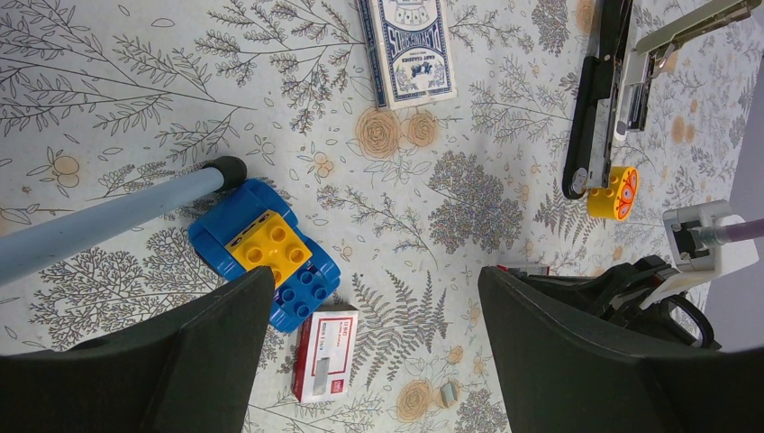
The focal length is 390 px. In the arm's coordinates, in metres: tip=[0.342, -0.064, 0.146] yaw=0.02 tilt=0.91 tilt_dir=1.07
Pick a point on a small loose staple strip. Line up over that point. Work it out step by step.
Small loose staple strip: at (448, 392)
Where the gripper would land: (305, 240)
Gap right in the picture ≈ 0.163 m
Gap up in the picture ≈ -0.171 m
Picture right, in the arm's axes = (cos(yaw), sin(yaw)) = (cos(0.02), sin(0.02)) = (1.000, 0.020)
Picture up, in the arm's axes = (-sin(yaw), cos(yaw)) = (-0.020, 1.000)
Move = gap right × picture right + gap up × picture up = 0.163 × (1.000, 0.020) + (-0.171) × (-0.020, 1.000) = (0.166, -0.168) m
New position = tip + move = (0.342, -0.064) + (0.166, -0.168) = (0.508, -0.232) m
Distance to move = √(0.166² + (-0.168)²) = 0.236 m
Lined up already (within 0.02 m)? 0.236 ≥ 0.02, so no
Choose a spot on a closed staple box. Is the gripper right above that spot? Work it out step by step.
Closed staple box: at (324, 352)
Where the gripper would land: (305, 240)
Gap right in the picture ≈ 0.029 m
Gap up in the picture ≈ -0.090 m
Picture right, in the arm's axes = (cos(yaw), sin(yaw)) = (cos(0.02), sin(0.02)) = (1.000, 0.020)
Picture up, in the arm's axes = (-sin(yaw), cos(yaw)) = (-0.020, 1.000)
Move = gap right × picture right + gap up × picture up = 0.029 × (1.000, 0.020) + (-0.090) × (-0.020, 1.000) = (0.031, -0.089) m
New position = tip + move = (0.342, -0.064) + (0.031, -0.089) = (0.373, -0.153) m
Distance to move = √(0.031² + (-0.089)²) = 0.094 m
Lined up (within 0.02 m)? 0.094 ≥ 0.02, so no
